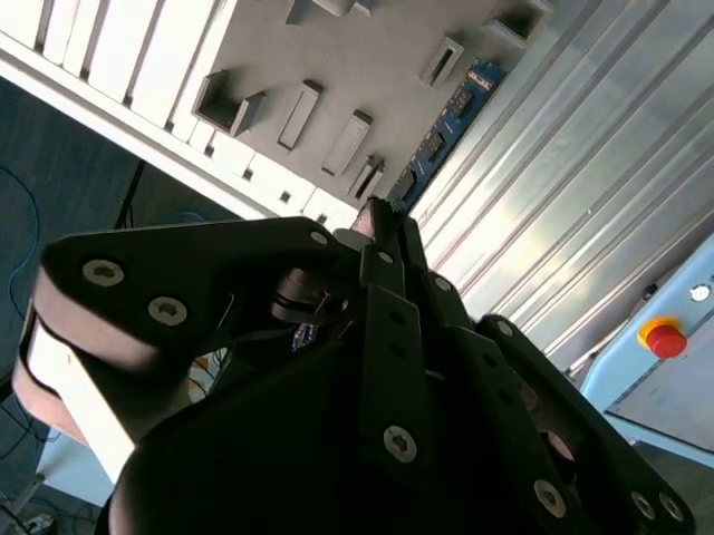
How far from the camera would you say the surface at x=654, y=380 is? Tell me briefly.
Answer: 17.1 inches, roughly.
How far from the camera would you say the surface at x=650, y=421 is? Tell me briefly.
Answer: 18.3 inches, roughly.
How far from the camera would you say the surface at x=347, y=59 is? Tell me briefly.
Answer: 13.6 inches, roughly.
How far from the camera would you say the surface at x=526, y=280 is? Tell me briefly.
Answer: 17.0 inches, roughly.
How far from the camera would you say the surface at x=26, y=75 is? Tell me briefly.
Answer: 14.9 inches, roughly.
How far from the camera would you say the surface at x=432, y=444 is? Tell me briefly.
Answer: 2.8 inches, roughly.
